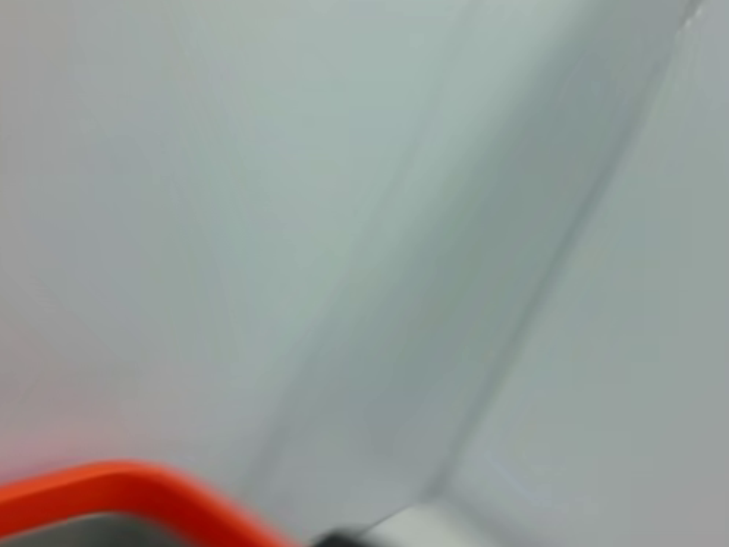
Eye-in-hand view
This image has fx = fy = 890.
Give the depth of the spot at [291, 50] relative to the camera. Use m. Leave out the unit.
0.406
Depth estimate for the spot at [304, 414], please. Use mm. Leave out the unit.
642
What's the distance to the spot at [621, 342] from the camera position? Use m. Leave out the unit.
0.871
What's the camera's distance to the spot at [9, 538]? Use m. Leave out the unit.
0.398
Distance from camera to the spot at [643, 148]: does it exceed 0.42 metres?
Yes.
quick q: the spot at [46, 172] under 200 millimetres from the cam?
No.
